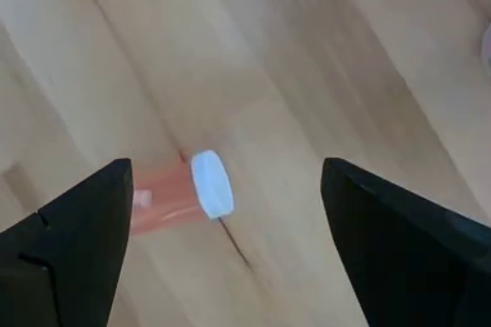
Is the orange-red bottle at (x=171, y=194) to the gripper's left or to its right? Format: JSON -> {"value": "left"}
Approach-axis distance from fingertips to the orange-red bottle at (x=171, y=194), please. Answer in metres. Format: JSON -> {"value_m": 0.060}
